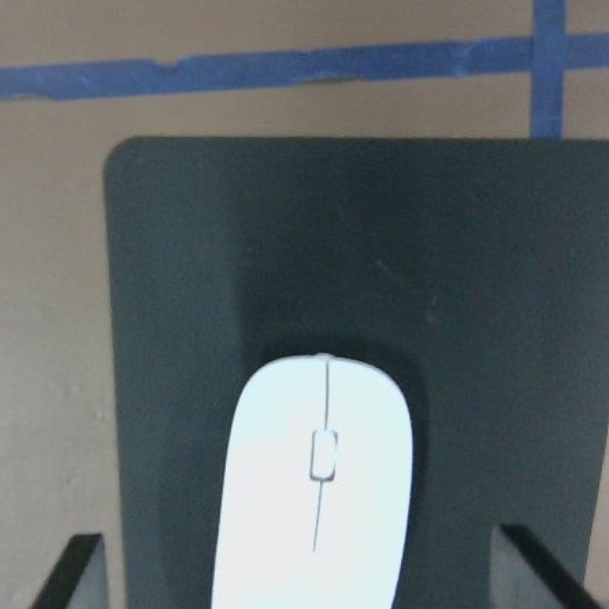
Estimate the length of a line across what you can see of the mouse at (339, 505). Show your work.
Physical size: about 5.7 cm
Endpoints: (221, 492), (408, 513)
Size in the image = sqrt((408 - 221)^2 + (513 - 492)^2) = 188 px
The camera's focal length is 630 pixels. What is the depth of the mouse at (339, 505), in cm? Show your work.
Depth = focal length * physical size / size in the image = 630 * 5.7 / 188 = 19.1 cm
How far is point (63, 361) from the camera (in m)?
0.198
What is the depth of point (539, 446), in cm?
21.3
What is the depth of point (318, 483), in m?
0.187
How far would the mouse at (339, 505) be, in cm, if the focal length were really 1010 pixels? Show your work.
Depth = focal length * physical size / size in the image = 1010 * 5.7 / 188 = 30.6 cm
